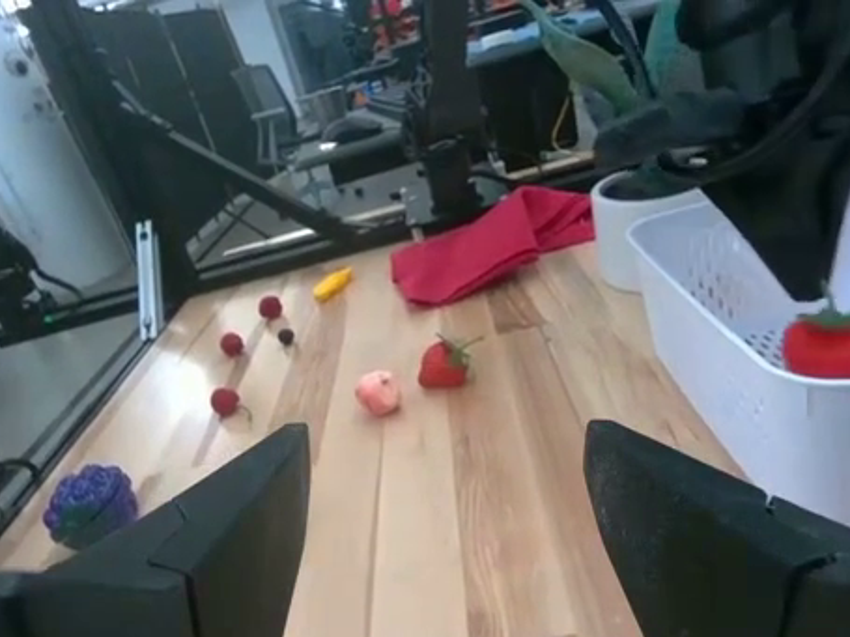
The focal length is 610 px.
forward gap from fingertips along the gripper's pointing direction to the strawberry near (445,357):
30 cm
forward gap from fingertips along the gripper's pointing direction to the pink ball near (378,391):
28 cm
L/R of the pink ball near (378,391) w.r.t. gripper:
Left
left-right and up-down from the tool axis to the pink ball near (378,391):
Left: 2 cm, down: 12 cm
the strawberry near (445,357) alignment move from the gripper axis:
Right: 3 cm, down: 10 cm
